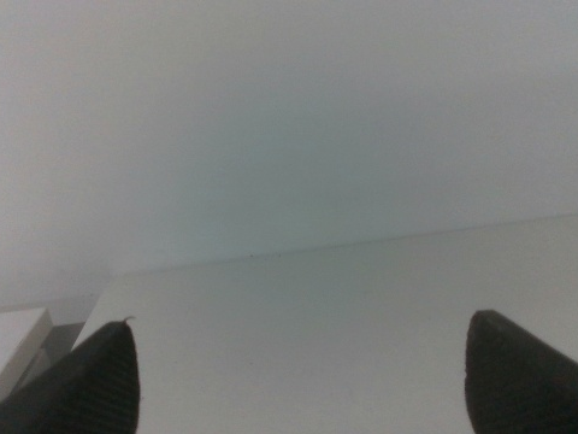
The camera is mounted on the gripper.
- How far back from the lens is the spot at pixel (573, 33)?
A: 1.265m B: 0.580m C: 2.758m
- B: 0.580m
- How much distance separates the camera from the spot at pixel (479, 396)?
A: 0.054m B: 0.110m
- B: 0.110m
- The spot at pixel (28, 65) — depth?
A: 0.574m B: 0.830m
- A: 0.574m
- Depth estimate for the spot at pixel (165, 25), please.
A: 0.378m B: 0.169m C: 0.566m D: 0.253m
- C: 0.566m
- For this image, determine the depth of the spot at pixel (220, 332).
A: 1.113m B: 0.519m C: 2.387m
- B: 0.519m
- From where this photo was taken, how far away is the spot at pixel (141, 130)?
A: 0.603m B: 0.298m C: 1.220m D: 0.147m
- A: 0.603m
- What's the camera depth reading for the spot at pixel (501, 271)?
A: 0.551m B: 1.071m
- A: 0.551m
